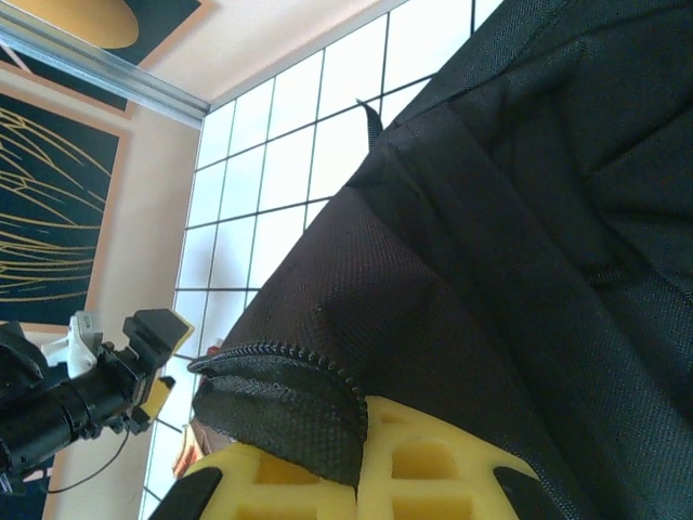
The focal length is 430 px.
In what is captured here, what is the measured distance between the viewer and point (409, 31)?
426mm

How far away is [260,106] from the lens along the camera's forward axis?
604 mm

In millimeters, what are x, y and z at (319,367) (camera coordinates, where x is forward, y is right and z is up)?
(70, -4, -17)

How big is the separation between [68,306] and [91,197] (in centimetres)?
16.8

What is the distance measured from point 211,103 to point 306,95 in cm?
28.4

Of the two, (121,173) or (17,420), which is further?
(121,173)

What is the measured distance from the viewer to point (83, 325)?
465mm

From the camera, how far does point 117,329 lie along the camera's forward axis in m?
0.67

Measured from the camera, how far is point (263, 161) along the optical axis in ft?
1.88

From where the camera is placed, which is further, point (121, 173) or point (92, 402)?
point (121, 173)

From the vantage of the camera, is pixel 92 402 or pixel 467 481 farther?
pixel 92 402

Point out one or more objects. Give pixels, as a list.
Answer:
- backpack (466, 260)

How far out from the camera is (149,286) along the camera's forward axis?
27.70 inches

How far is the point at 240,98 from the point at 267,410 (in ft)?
2.17

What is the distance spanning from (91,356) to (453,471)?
475 millimetres

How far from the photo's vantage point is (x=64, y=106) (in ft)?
2.08

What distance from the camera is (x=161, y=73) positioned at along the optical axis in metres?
0.68

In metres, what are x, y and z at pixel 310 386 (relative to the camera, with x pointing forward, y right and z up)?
(0.069, -0.006, -0.020)
